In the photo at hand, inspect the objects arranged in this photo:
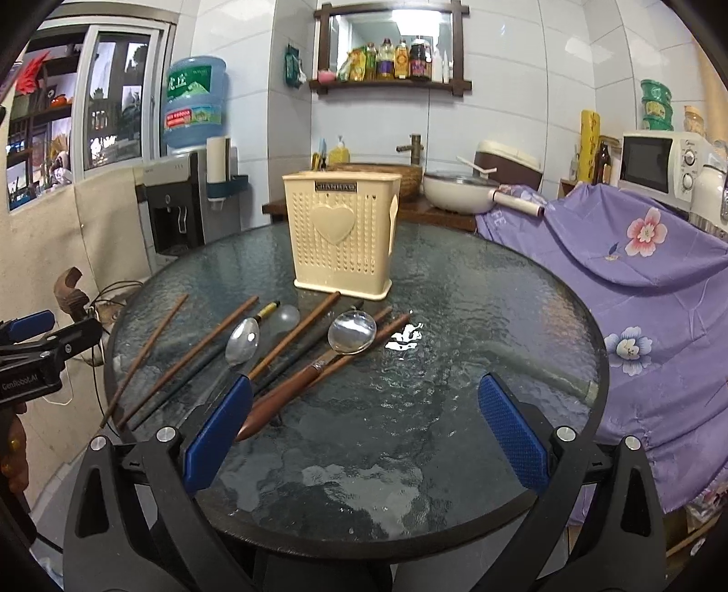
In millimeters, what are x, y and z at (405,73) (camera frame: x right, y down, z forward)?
(187, -988, 961)

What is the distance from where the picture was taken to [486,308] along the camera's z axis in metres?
0.357

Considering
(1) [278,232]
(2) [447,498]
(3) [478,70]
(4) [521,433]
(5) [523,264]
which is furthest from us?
(3) [478,70]

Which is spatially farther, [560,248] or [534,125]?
[534,125]

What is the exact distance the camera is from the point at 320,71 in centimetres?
102.9

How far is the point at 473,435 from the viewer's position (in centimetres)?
18.7

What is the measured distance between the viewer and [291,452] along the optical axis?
173 millimetres

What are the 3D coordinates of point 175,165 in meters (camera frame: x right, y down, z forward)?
(-0.678, -0.464, 0.766)

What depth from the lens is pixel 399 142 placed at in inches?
47.29

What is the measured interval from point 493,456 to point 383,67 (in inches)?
54.84

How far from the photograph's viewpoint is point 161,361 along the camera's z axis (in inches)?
9.44

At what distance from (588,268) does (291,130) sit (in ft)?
4.151

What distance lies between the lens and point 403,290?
0.396 meters

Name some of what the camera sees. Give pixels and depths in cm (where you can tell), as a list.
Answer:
- microwave (659, 159)
- round glass table (477, 318)
- purple flowered cloth (637, 273)
- wooden-handled spoon (350, 332): 26.3 cm
- cream perforated utensil holder (343, 232): 33.5 cm
- steel spoon (245, 344): 25.3 cm

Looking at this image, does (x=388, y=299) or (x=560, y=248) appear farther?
(x=560, y=248)

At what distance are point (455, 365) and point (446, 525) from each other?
0.161 meters

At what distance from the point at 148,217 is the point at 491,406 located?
1.324 metres

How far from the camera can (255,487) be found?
5.65 inches
